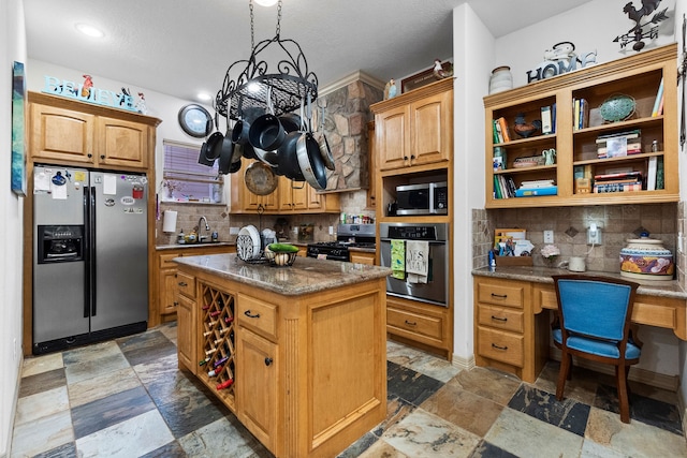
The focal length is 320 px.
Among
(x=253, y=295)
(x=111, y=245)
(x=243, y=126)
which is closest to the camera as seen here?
(x=253, y=295)

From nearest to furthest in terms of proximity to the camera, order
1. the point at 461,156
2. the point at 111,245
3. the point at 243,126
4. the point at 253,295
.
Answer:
1. the point at 253,295
2. the point at 243,126
3. the point at 461,156
4. the point at 111,245

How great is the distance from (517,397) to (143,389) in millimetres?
2672

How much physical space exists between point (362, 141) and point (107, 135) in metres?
2.80

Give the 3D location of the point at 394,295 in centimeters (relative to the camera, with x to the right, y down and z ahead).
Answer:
(51, 66, 315)

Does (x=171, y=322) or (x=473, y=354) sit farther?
(x=171, y=322)

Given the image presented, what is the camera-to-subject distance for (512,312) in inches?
96.8

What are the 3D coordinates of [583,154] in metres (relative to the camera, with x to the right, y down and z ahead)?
(1.98, -0.61, 2.61)

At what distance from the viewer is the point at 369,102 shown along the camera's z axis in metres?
4.01

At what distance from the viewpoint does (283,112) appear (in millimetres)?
2166

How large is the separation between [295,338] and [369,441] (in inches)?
33.3

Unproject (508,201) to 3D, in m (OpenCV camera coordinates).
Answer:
(1.42, -0.24, 2.73)

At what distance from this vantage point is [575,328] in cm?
207

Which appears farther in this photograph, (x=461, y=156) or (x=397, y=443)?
(x=461, y=156)

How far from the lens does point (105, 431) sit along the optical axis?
1.86m

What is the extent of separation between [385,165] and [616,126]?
1.81 meters

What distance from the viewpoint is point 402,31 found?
298 centimetres

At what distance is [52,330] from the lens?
9.85ft

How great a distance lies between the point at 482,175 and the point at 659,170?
1136 mm

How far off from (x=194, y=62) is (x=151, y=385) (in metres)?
3.28

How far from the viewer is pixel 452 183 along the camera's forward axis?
108 inches

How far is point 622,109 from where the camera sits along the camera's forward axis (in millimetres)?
2287
